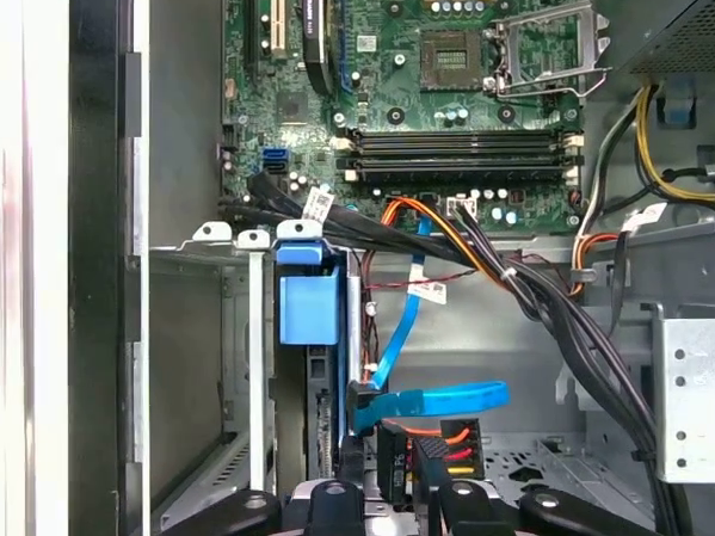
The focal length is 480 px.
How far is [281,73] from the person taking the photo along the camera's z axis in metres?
0.33

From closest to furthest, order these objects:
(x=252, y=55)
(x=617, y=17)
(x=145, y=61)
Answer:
(x=145, y=61) < (x=617, y=17) < (x=252, y=55)

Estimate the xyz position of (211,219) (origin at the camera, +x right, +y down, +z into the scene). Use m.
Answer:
(-0.093, -0.031, 0.303)

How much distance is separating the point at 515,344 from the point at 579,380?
0.394 feet

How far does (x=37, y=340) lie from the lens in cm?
35.3

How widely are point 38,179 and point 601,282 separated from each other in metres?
0.40

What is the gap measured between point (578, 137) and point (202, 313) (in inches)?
10.45

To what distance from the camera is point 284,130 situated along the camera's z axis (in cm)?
33.0

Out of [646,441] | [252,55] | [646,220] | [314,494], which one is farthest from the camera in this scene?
[252,55]

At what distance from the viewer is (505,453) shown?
1.057 ft

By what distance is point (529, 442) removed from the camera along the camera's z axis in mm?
330

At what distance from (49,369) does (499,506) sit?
35.9 cm

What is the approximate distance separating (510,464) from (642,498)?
76mm

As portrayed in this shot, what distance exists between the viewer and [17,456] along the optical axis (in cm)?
35.0

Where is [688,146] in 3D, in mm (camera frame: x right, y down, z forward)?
(231, -85, 328)

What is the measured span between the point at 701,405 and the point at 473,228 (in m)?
0.14

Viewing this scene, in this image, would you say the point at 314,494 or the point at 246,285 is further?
the point at 246,285

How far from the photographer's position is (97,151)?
17.2 centimetres

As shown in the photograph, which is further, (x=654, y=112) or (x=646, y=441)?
(x=654, y=112)

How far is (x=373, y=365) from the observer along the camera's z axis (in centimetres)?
26.4

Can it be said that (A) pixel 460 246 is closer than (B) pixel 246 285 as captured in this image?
Yes

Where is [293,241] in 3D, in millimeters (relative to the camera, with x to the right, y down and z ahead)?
(-25, -10, 188)

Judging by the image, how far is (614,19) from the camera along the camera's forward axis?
28.9cm
